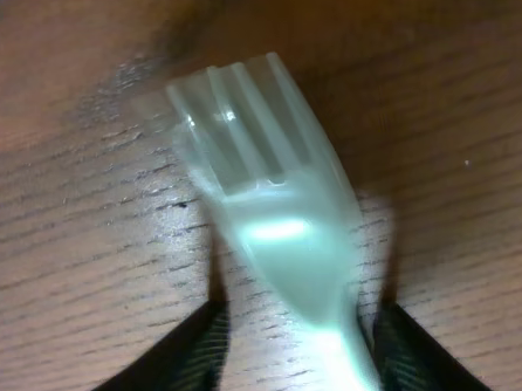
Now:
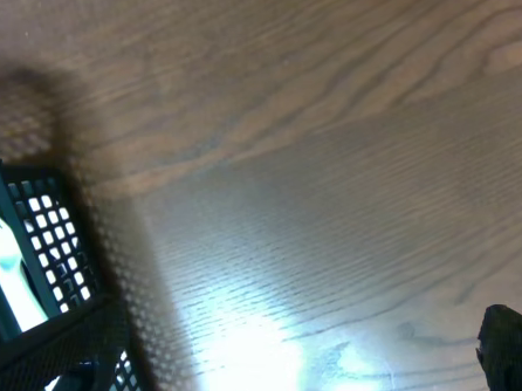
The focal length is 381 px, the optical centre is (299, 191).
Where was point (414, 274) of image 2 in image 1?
out of view
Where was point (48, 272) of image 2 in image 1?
out of view
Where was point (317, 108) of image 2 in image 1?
out of view
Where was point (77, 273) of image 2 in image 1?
out of view
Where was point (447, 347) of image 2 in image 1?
out of view
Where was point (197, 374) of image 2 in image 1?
out of view
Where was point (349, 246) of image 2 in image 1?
out of view
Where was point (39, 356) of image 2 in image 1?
on the gripper
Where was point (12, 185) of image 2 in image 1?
out of view
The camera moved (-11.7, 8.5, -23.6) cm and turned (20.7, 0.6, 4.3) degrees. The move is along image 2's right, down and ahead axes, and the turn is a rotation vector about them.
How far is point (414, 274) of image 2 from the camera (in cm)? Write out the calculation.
In image 1: out of view, so can't triangulate
Depth by eye ≈ 32.6 cm
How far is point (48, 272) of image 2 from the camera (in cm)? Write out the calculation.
In image 1: out of view, so can't triangulate
Depth by eye ≈ 24.7 cm
